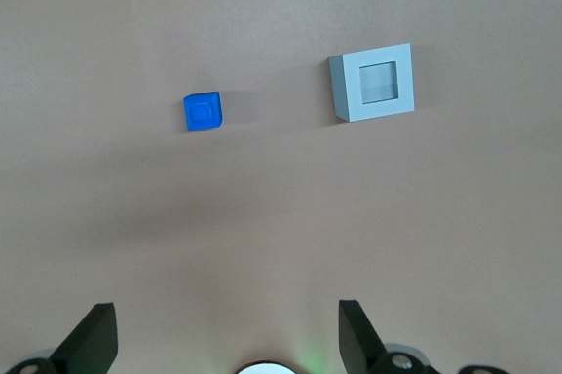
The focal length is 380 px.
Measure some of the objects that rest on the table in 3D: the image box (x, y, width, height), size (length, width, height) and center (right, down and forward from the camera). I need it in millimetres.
light blue square block: [329, 44, 86, 78], [100, 89, 78], [124, -150, 542] mm

